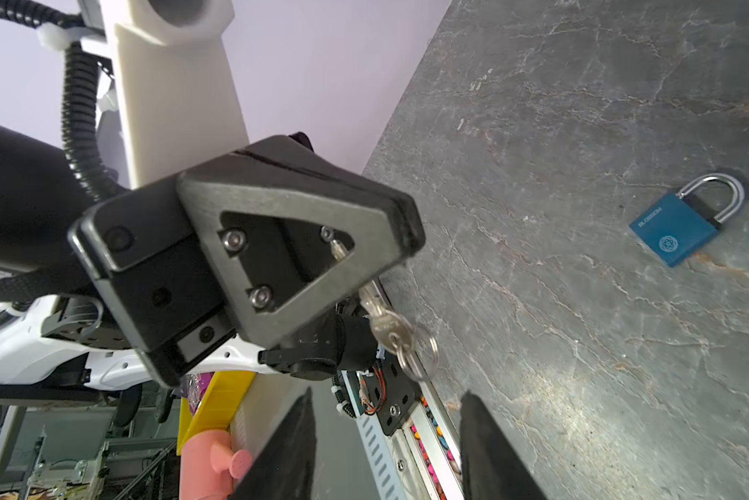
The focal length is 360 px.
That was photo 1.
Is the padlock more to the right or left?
right
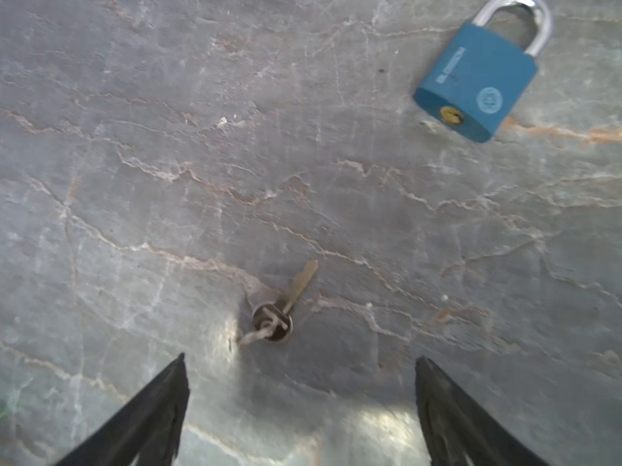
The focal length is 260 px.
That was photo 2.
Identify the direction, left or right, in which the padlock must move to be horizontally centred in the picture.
left
